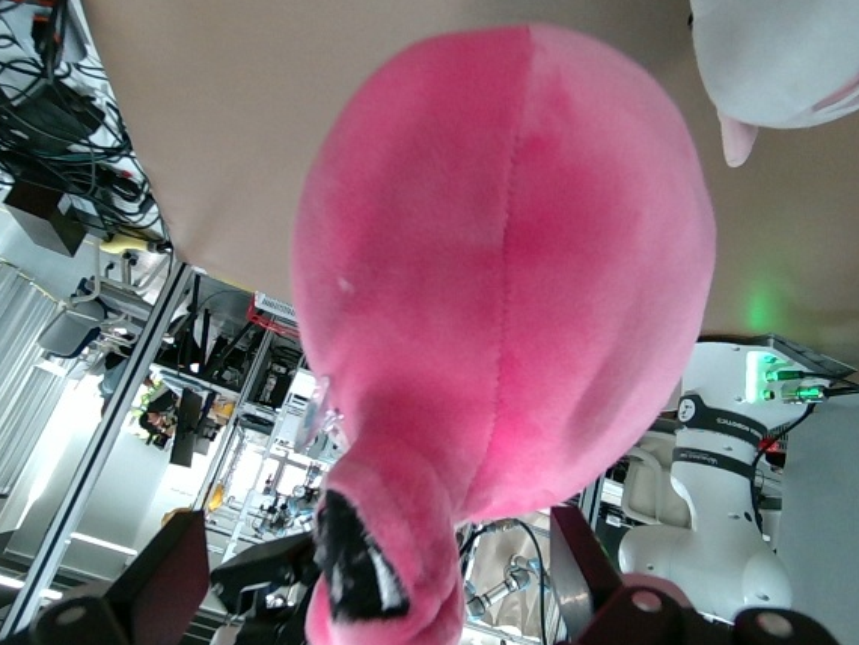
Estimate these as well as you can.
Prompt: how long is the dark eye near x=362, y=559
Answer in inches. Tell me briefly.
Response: close to 1.8 inches

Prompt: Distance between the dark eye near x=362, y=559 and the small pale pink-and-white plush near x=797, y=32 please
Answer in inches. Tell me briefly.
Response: 11.5 inches or so.

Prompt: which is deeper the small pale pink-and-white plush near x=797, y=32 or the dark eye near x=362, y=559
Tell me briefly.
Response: The small pale pink-and-white plush is deeper.

